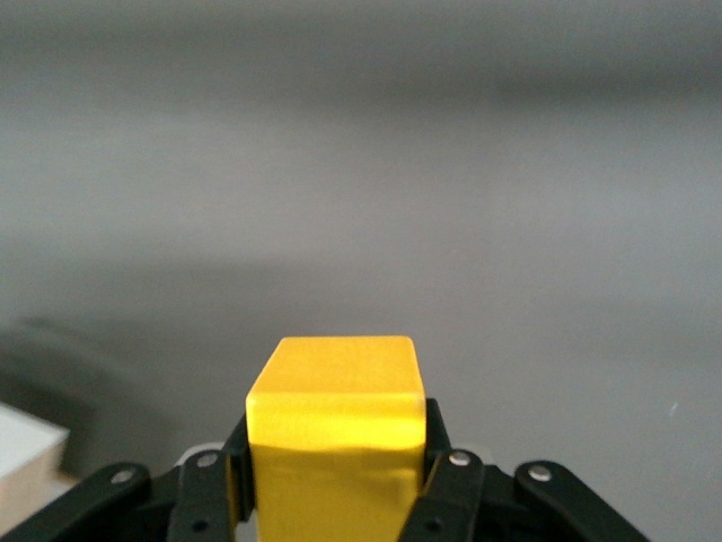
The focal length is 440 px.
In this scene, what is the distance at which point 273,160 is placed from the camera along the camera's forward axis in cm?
45.2

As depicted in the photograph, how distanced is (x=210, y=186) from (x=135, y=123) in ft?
0.337

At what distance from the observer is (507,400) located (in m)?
0.482

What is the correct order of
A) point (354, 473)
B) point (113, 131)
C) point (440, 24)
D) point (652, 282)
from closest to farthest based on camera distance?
point (354, 473), point (440, 24), point (652, 282), point (113, 131)

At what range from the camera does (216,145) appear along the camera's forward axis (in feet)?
1.494

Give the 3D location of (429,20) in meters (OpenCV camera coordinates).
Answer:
(0.061, -0.235, 0.405)

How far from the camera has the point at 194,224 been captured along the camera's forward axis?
478mm

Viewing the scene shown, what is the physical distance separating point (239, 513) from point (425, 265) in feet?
1.166

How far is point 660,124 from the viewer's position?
401 mm

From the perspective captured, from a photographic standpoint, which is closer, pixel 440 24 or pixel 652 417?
pixel 440 24

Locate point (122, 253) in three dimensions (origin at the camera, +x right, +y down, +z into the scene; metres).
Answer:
(-0.277, -0.022, 0.497)

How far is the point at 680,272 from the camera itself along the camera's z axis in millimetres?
428

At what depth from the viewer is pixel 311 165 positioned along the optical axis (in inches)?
17.65

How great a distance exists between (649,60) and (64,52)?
1.890 feet

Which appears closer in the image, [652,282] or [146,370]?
[652,282]

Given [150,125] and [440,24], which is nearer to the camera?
[440,24]

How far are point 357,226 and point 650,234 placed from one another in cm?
29.0

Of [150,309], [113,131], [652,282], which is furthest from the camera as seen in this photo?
[150,309]

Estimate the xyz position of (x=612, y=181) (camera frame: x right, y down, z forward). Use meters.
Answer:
(0.239, -0.088, 0.417)

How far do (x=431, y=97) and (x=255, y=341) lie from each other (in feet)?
1.060

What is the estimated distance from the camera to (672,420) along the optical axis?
46.4 centimetres

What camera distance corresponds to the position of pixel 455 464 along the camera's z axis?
0.369ft

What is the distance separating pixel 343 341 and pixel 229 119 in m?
0.367
